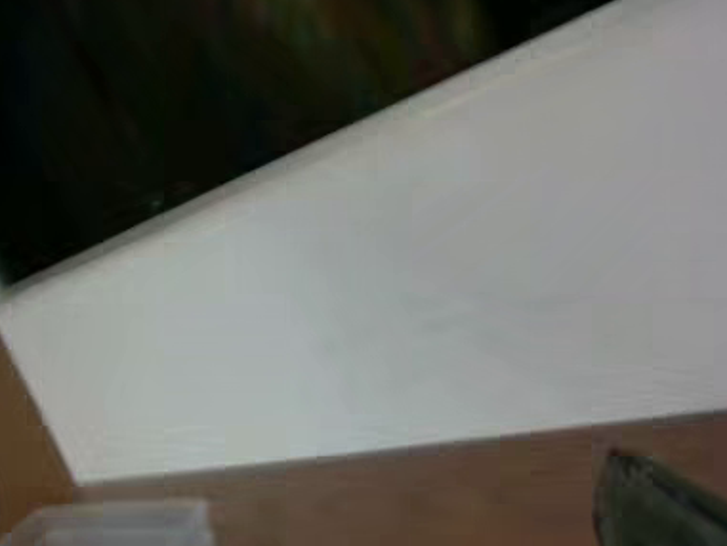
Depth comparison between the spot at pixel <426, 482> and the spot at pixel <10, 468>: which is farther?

The spot at pixel <10, 468>.

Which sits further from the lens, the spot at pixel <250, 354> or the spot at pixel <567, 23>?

The spot at pixel <250, 354>.

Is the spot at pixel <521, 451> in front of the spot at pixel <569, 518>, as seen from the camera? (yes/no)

No.

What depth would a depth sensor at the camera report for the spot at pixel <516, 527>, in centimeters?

54.9cm.

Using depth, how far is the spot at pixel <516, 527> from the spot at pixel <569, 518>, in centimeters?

4.4cm.

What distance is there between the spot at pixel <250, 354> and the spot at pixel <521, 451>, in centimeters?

35.7cm.

